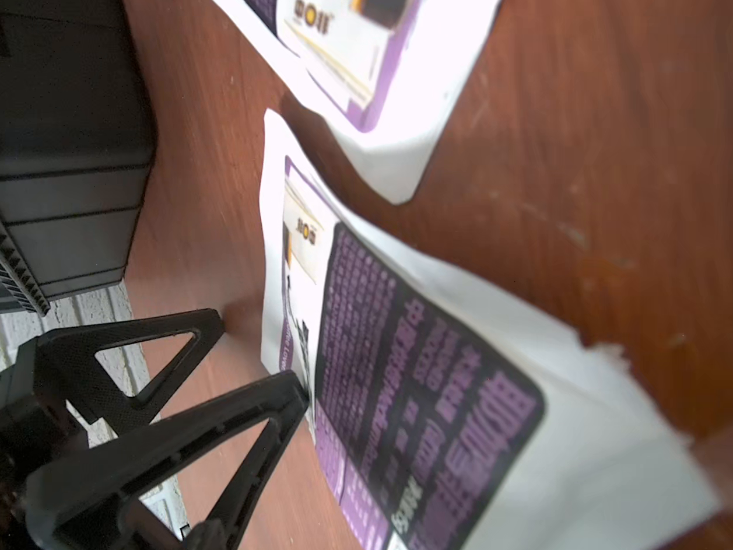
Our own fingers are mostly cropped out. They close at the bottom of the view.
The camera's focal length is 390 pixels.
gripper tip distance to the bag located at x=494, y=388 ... 5.4 centimetres.
